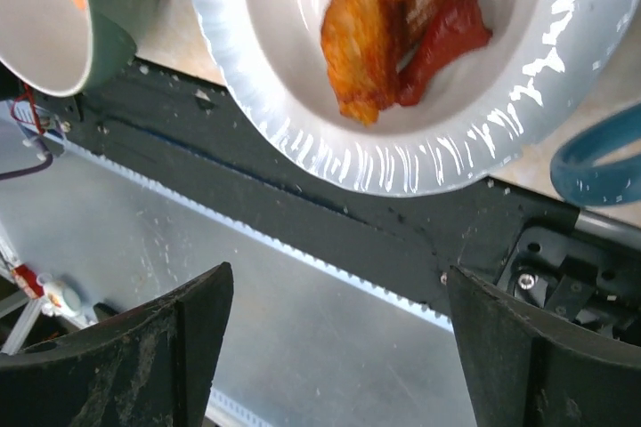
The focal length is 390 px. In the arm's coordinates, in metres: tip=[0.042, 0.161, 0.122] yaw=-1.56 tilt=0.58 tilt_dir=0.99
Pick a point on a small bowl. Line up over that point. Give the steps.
Small bowl: pixel (61, 40)
Where the gripper would land: (406, 191)
Offset right in the picture: about -0.286 m
Offset up in the picture: about 0.054 m
Picture right, in the arm's axes = (cos(yaw), sin(yaw)) = (cos(-1.56), sin(-1.56)) = (0.011, -1.000)
Picture up, in the arm's axes = (-sin(yaw), cos(yaw)) = (1.000, 0.011)
Move = offset right * picture right + offset up * picture up = -0.286 * (0.011, -1.000) + 0.054 * (1.000, 0.011) = (0.051, 0.287) m
Target = tip + move = (0.042, 0.161) + (0.051, 0.287) = (0.093, 0.448) m
Length of the move = sqrt(0.051^2 + 0.287^2) = 0.291 m
Lined up before moving (within 0.02 m)? 0.291 >= 0.02, so no
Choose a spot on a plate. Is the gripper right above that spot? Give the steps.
Plate: pixel (502, 97)
Where the gripper would land: (406, 191)
Offset right in the picture: about 0.037 m
Offset up in the picture: about 0.053 m
Picture right, in the arm's axes = (cos(yaw), sin(yaw)) = (cos(-1.56), sin(-1.56)) = (0.011, -1.000)
Picture up, in the arm's axes = (-sin(yaw), cos(yaw)) = (1.000, 0.011)
Move = offset right * picture right + offset up * picture up = 0.037 * (0.011, -1.000) + 0.053 * (1.000, 0.011) = (0.053, -0.036) m
Target = tip + move = (0.042, 0.161) + (0.053, -0.036) = (0.095, 0.125) m
Length of the move = sqrt(0.053^2 + (-0.036)^2) = 0.064 m
Lined up (within 0.02 m)? 0.064 >= 0.02, so no
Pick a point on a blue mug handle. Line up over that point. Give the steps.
Blue mug handle: pixel (625, 181)
Where the gripper would land: (406, 191)
Offset right in the picture: about 0.082 m
Offset up in the picture: about 0.045 m
Picture right, in the arm's axes = (cos(yaw), sin(yaw)) = (cos(-1.56), sin(-1.56)) = (0.011, -1.000)
Picture up, in the arm's axes = (-sin(yaw), cos(yaw)) = (1.000, 0.011)
Move = offset right * picture right + offset up * picture up = 0.082 * (0.011, -1.000) + 0.045 * (1.000, 0.011) = (0.046, -0.082) m
Target = tip + move = (0.042, 0.161) + (0.046, -0.082) = (0.088, 0.079) m
Length of the move = sqrt(0.046^2 + (-0.082)^2) = 0.094 m
Lined up before moving (within 0.02 m)? 0.094 >= 0.02, so no
